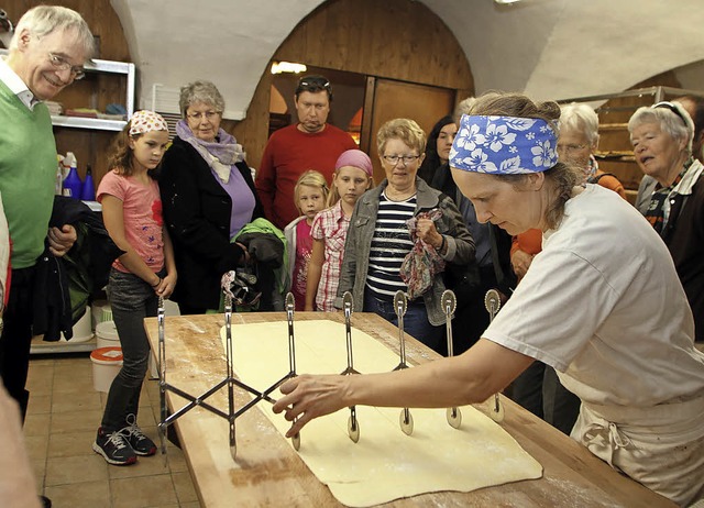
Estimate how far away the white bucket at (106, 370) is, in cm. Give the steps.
Edges: (105, 346), (105, 393)
Physical size ~ 26.6 cm
Size in the image = 393 - 346 = 47 px
Focal length ~ 600 px
Distance from the camera = focal length * physical size / size in the image = 600 * 26.6 / 47 = 339.6 cm
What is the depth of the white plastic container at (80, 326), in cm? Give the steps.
Edges: (90, 307), (58, 342)
Physical size ~ 32.2 cm
Size in the image = sqrt((90 - 58)**2 + (342 - 307)**2) = 47 px
Distance from the camera = focal length * physical size / size in the image = 600 * 32.2 / 47 = 411.1 cm
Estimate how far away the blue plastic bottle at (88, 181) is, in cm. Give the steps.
Edges: (90, 165), (88, 201)
Physical size ~ 24.5 cm
Size in the image = sqrt((90 - 88)**2 + (201 - 165)**2) = 36 px
Distance from the camera = focal length * physical size / size in the image = 600 * 24.5 / 36 = 408.3 cm
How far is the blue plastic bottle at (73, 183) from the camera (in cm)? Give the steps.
Edges: (73, 166), (71, 197)
Physical size ~ 20.9 cm
Size in the image = sqrt((73 - 71)**2 + (197 - 166)**2) = 31 px
Distance from the camera = focal length * physical size / size in the image = 600 * 20.9 / 31 = 404.5 cm
